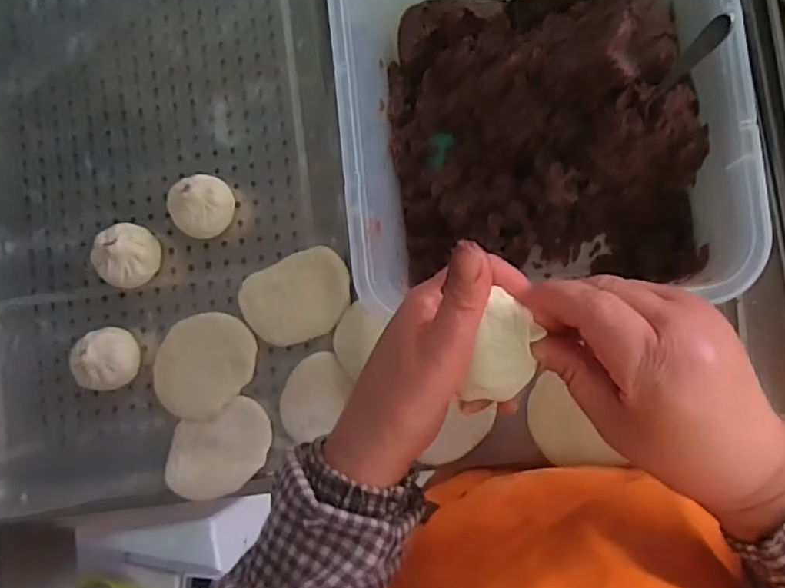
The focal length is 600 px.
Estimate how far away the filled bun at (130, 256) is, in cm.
54.9
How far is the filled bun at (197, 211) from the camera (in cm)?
54.8
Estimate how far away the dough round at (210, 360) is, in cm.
54.8
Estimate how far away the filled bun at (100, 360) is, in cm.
54.2
